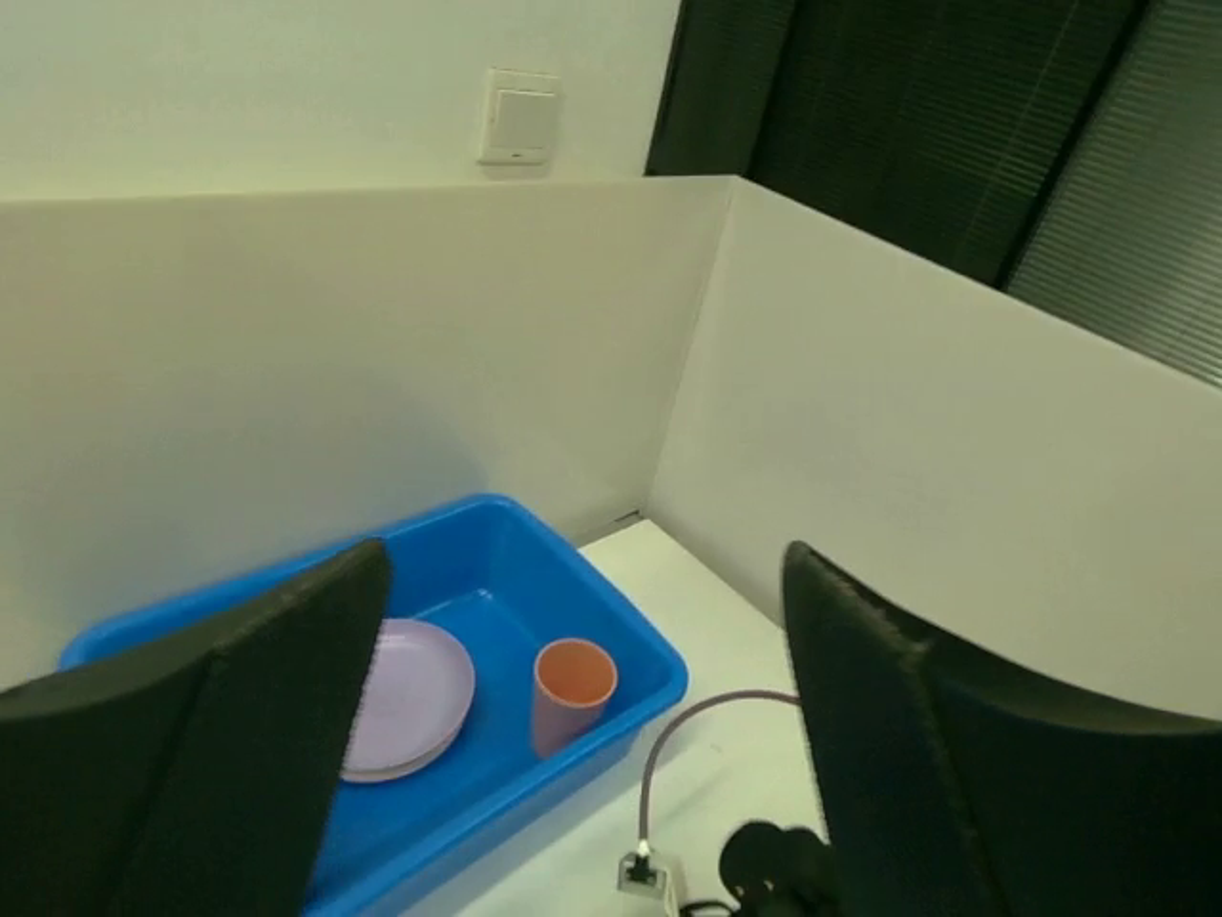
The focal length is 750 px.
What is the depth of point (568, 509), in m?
1.116
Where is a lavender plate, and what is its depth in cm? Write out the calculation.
Pixel: (417, 696)
Opposite edges: (393, 778), (437, 627)
Span in the image = √((437 − 393)² + (778 − 627)²) = 157 px
Real span ≈ 17.9 cm
Distance from the camera = focal length × real span / span in the image = 750 × 17.9 / 157 = 85.5 cm
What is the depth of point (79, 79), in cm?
53.2
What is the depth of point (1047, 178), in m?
1.096
